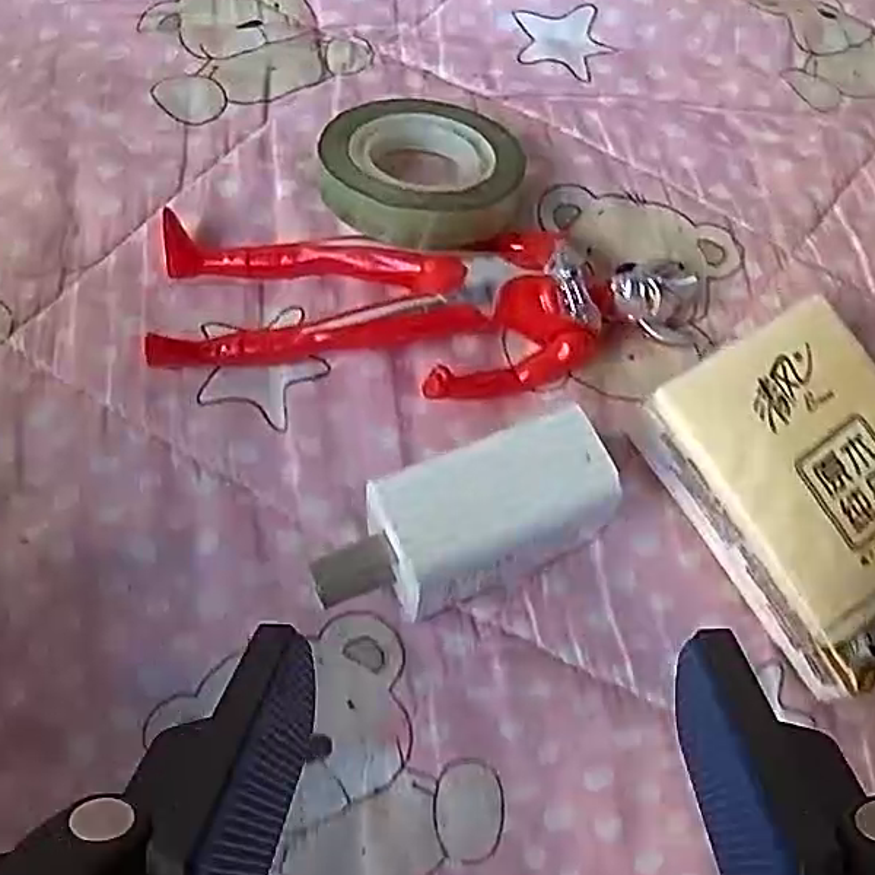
<question>If the robot turned its wrist camera as little as possible so that the box at [780, 444] ended up dead centre, would it turn left or right?
[A] left
[B] right</question>
<answer>B</answer>
<question>If the photo is cropped starting at the upper edge, would the grey-green tape roll be removed before the white charger?
[A] yes
[B] no</question>
<answer>A</answer>
<question>If the photo were a map with north at the top, would the grey-green tape roll be north of the white charger?
[A] yes
[B] no</question>
<answer>A</answer>
